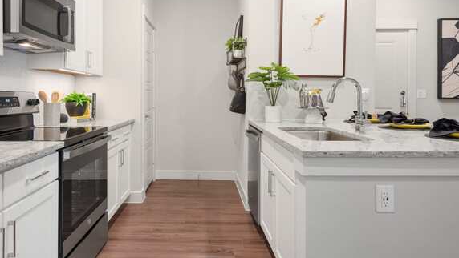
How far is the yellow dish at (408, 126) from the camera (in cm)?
208.6
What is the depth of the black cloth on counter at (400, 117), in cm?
225.6
